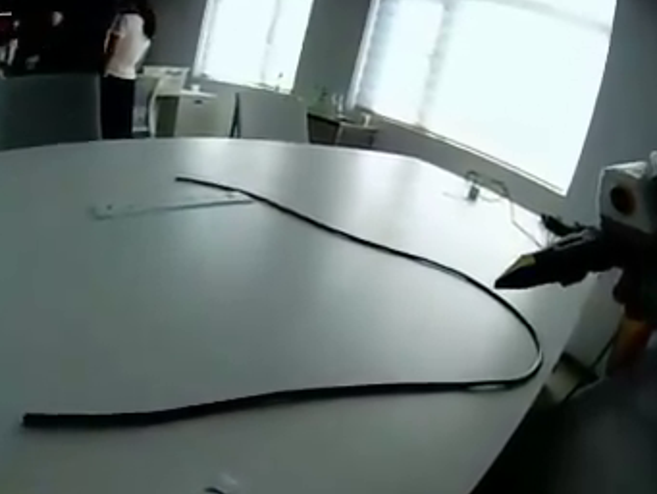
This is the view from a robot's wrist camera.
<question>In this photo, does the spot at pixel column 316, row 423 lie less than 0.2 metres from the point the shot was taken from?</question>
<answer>nope</answer>
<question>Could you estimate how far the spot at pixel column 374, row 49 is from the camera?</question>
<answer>~3.047 metres</answer>
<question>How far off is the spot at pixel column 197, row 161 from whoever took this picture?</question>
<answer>~0.969 metres</answer>
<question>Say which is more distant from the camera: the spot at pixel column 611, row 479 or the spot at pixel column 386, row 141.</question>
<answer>the spot at pixel column 386, row 141</answer>
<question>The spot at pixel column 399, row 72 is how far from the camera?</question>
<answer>~2.921 metres</answer>
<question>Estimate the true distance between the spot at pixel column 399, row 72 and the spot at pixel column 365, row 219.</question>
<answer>~2.511 metres</answer>
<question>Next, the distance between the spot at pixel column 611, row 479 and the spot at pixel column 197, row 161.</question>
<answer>~1.004 metres</answer>
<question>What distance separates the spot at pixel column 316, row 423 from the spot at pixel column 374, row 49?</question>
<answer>~3.294 metres</answer>
